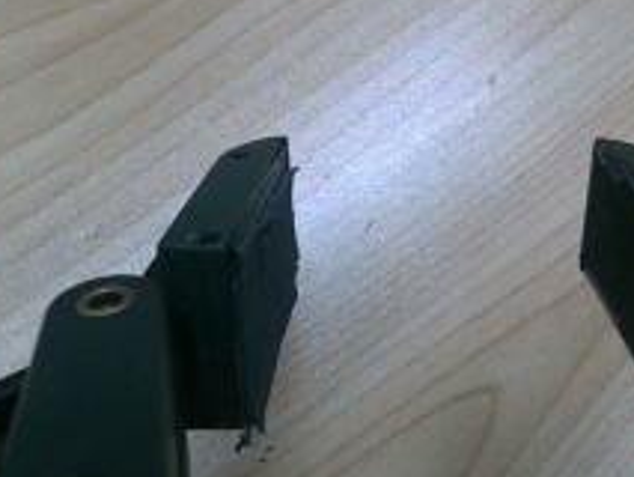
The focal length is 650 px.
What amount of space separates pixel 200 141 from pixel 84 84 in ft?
0.092

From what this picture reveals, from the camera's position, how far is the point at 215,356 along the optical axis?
82 mm

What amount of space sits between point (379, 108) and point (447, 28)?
30mm

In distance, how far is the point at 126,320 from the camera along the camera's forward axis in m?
0.074

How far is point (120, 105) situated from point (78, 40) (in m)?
0.019

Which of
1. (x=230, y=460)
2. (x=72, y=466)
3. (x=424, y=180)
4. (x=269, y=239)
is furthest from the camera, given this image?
(x=424, y=180)

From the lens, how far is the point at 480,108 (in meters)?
0.150

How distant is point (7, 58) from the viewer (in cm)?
14.6

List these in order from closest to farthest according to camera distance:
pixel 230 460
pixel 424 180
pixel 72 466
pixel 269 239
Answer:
pixel 72 466 < pixel 269 239 < pixel 230 460 < pixel 424 180

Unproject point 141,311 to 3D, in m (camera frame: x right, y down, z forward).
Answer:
(-0.019, 0.008, 0.076)

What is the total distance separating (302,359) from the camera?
12.8 cm

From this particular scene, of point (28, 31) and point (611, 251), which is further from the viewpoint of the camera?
point (28, 31)

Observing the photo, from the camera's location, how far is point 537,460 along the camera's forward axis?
0.408 ft

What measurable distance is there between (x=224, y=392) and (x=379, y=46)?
0.325 feet

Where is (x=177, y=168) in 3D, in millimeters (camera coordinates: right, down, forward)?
(-29, -15, 140)

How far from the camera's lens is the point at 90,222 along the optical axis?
5.31 inches

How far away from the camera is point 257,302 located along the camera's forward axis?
0.282 feet

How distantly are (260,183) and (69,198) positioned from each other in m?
0.060

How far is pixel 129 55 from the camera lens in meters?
0.148

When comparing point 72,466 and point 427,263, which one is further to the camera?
point 427,263

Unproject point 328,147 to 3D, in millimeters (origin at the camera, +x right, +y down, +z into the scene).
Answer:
(3, -20, 144)

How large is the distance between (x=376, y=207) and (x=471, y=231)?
0.071 ft

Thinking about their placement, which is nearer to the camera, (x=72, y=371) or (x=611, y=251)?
(x=72, y=371)
